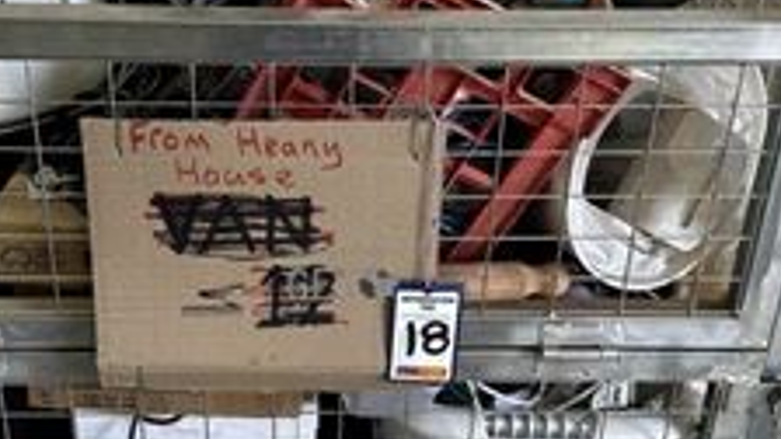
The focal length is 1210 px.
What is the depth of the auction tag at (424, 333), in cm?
108.1
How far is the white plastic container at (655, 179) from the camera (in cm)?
114.8
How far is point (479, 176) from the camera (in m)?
1.11
